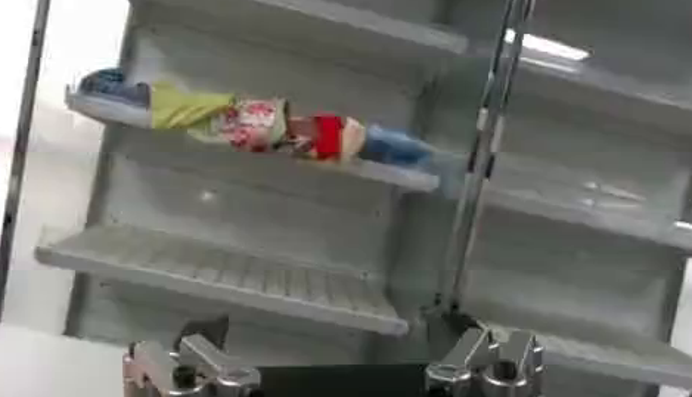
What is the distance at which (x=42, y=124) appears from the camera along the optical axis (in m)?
1.04

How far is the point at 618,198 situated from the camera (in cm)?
152.3

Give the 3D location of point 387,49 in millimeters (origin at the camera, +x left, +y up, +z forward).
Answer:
(-104, 382, 1284)

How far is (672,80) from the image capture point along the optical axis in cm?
129.3

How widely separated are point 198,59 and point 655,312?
1.66m

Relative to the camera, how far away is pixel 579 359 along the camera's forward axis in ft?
4.13

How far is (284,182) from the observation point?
59.21 inches

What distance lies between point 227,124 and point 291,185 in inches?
16.83

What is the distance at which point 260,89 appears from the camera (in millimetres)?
1511

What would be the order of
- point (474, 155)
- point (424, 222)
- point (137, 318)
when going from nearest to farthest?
1. point (474, 155)
2. point (424, 222)
3. point (137, 318)

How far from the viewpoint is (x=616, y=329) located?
5.135 ft

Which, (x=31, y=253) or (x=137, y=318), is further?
(x=137, y=318)

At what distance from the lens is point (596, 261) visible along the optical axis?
1584 millimetres

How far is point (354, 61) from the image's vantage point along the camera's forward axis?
4.787 ft

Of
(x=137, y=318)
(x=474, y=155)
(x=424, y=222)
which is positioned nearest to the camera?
(x=474, y=155)

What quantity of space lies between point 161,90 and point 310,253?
668 millimetres

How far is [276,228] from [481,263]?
632mm

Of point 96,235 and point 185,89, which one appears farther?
point 185,89

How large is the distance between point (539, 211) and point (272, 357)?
0.90m

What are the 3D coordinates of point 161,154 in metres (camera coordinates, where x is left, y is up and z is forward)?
(0.562, 0.134, 1.461)

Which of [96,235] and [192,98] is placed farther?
[96,235]

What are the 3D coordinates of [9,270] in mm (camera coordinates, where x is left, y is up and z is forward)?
(734, -157, 1009)

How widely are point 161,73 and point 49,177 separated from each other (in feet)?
1.65
